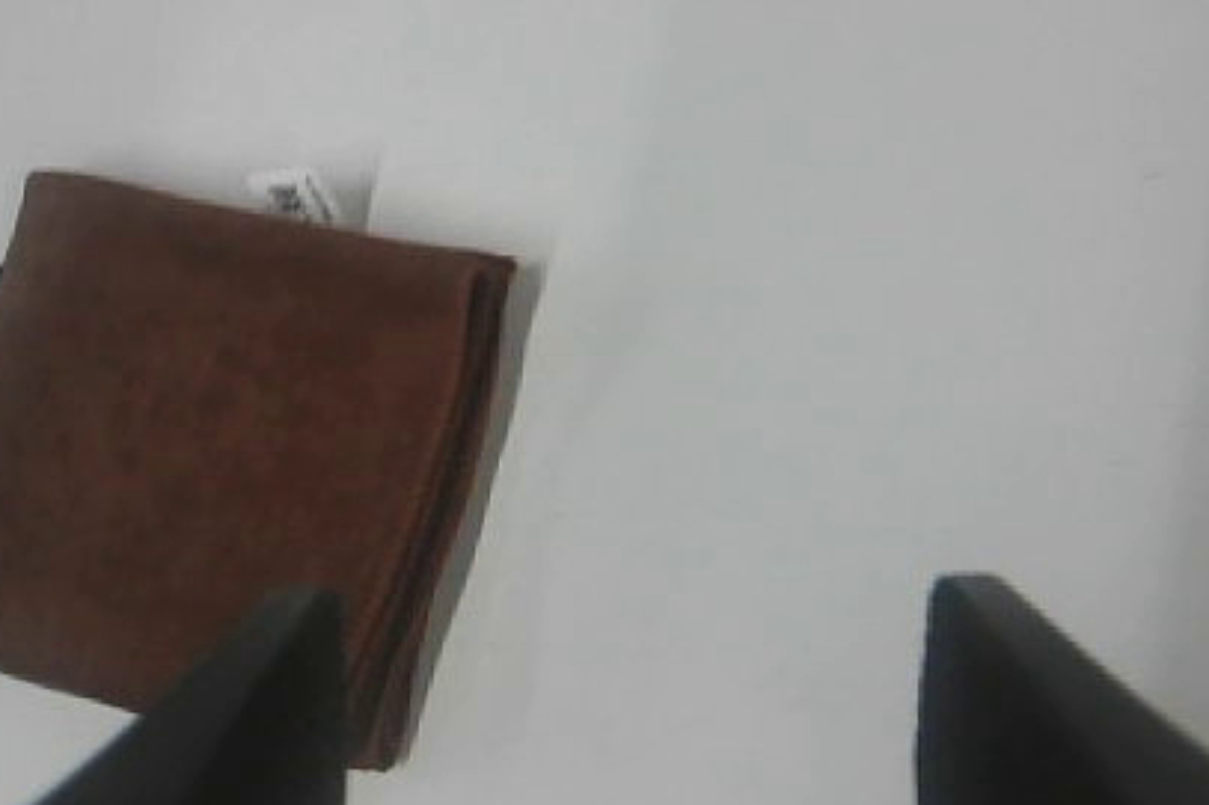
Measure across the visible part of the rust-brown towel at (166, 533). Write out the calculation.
Physical span ≈ 13.7 cm
Endpoints: (123, 705), (248, 216)
Apparent span = √((248 - 123)² + (705 - 216)²) = 505 px
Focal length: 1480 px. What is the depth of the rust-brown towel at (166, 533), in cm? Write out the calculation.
Distance from the camera = focal length · physical span / apparent span = 1480 · 13.7 / 505 = 40.2 cm
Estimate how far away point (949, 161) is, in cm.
40.7
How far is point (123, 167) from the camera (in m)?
0.473
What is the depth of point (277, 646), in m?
0.103
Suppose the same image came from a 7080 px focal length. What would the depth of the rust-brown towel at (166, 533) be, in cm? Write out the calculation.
Distance from the camera = focal length · physical span / apparent span = 7080 · 13.7 / 505 = 192.1 cm
